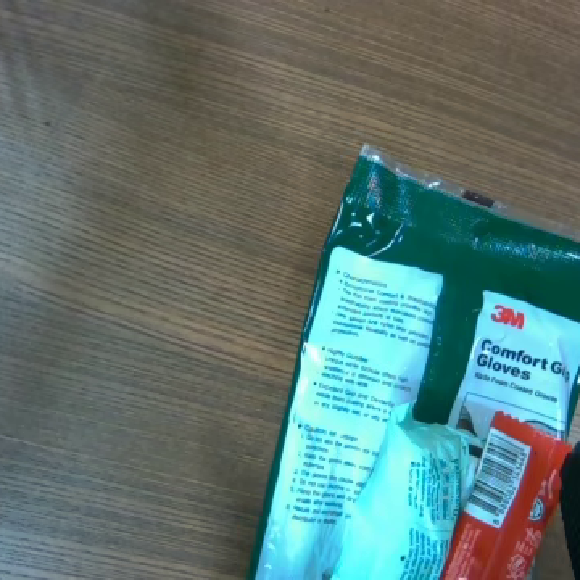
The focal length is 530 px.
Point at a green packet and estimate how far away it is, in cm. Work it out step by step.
Pixel: (455, 316)
Opposite edges: (298, 359), (569, 423)
Apparent span = √((569 − 298)² + (423 − 359)²) = 278 px
Physical span ≈ 12.8 cm
Distance from the camera = focal length × physical span / apparent span = 530 × 12.8 / 278 = 24.4 cm
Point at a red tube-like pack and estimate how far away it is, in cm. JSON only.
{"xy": [516, 497], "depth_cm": 18.7}
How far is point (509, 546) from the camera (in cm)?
18.5
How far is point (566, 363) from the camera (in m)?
0.24
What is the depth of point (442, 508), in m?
0.19
